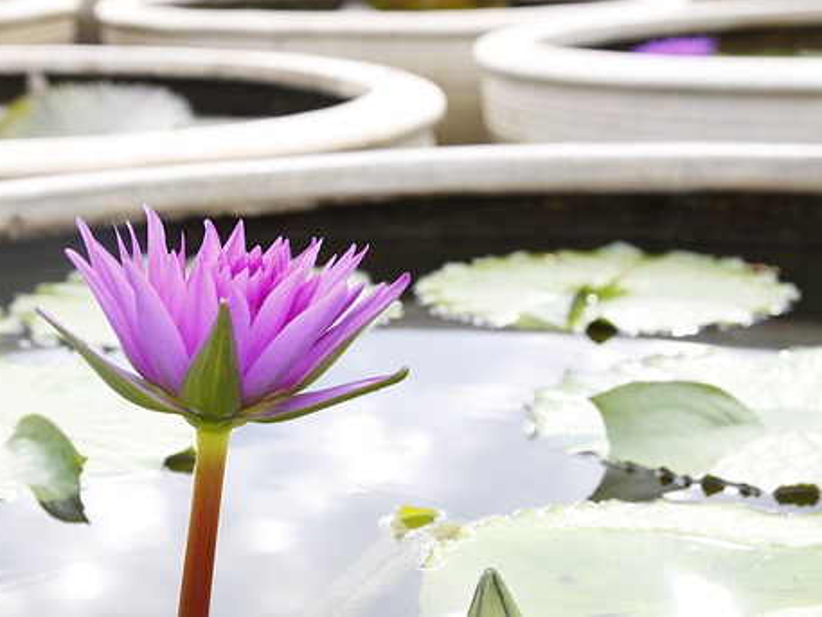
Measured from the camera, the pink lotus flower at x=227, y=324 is 0.623 m away.
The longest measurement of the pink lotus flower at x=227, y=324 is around 0.113 m.
